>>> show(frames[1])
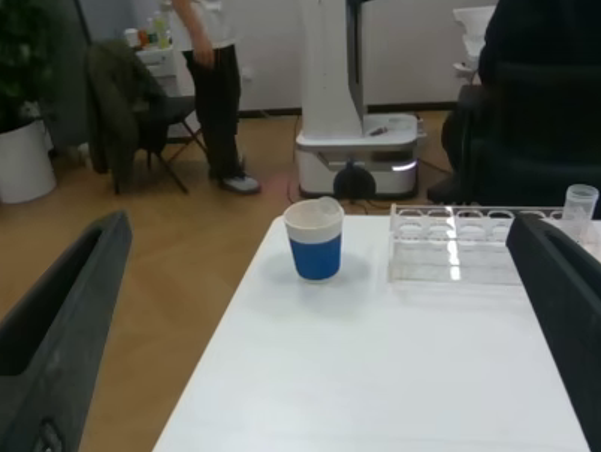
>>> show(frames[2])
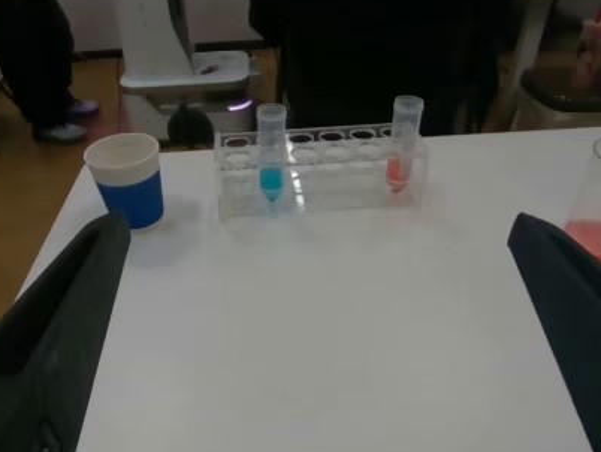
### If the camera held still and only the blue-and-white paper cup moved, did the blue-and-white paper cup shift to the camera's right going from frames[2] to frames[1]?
yes

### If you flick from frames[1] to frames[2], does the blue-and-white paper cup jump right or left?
left

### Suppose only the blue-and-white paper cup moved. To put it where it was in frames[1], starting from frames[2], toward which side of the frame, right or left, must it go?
right

